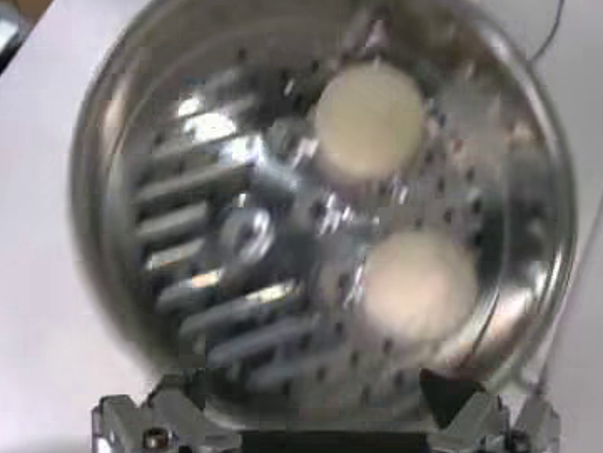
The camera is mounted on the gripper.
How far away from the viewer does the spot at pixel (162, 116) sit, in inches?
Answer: ~14.9 in
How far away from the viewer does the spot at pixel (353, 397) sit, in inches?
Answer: ~14.2 in
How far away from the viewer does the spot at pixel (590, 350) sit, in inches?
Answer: ~21.4 in
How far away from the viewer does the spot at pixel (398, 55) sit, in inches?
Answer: ~16.3 in
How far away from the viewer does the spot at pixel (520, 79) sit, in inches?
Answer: ~13.6 in
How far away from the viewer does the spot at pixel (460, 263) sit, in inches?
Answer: ~13.7 in
